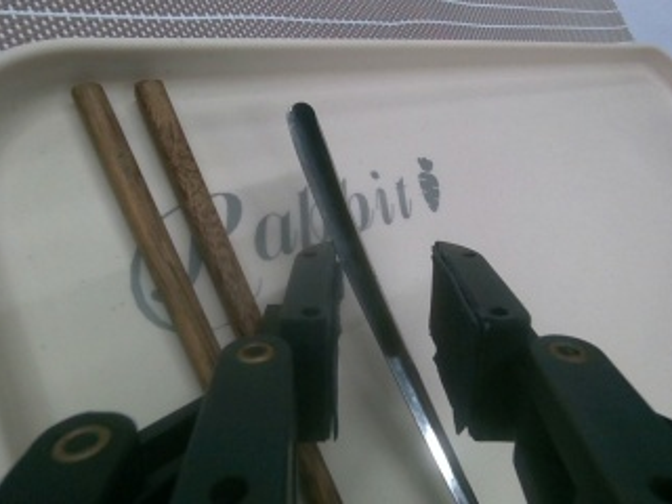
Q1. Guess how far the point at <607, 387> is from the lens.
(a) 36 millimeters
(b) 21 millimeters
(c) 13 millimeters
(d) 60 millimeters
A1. d

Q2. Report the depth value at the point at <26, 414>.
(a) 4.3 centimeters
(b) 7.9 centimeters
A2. b

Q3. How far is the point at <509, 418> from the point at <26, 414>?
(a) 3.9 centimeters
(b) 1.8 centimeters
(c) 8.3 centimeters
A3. c

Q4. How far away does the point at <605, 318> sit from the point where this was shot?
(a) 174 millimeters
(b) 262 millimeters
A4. a

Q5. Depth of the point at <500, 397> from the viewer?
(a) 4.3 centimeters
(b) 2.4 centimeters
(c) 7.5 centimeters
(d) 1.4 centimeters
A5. c

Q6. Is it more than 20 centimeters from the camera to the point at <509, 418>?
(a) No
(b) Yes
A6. a

